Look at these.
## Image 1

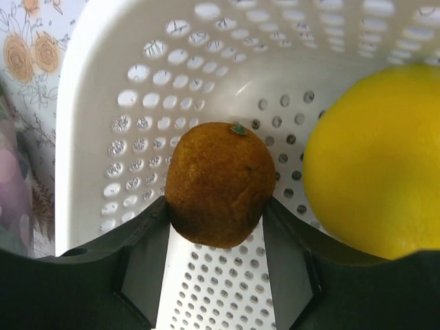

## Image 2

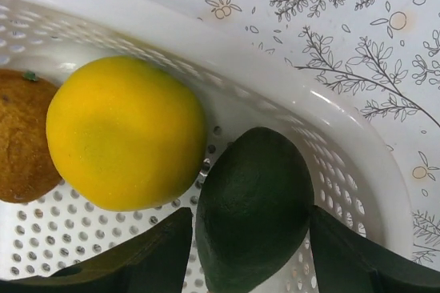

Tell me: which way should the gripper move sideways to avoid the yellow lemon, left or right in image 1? Left
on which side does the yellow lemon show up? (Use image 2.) Left
